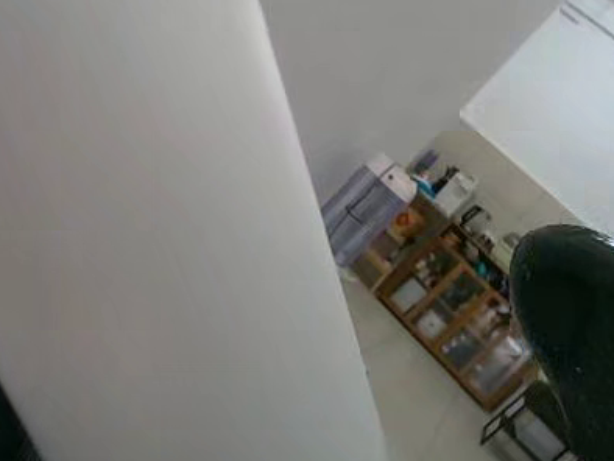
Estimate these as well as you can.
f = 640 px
**Question:** What's the camera's distance to the point at (231,119)?
**Answer:** ~57 mm

**Question:** What's the camera's distance to the point at (212,421)?
**Answer:** ~56 mm

**Question:** What's the camera's distance to the point at (178,352)?
**Answer:** ~55 mm

**Question:** What's the camera's distance to the point at (278,137)?
**Answer:** ~60 mm

**Question:** What's the camera's distance to the point at (352,379)?
**Answer:** ~66 mm

**Question:** What's the camera's distance to the point at (139,357)?
**Answer:** ~55 mm

